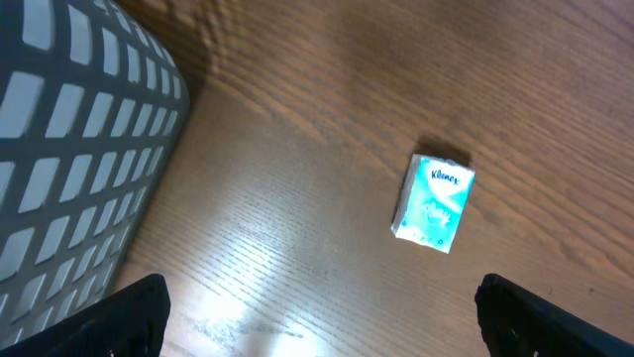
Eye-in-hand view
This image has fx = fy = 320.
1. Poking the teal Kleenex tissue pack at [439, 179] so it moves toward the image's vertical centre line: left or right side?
right
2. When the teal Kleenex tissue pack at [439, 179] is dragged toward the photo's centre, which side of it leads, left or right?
left
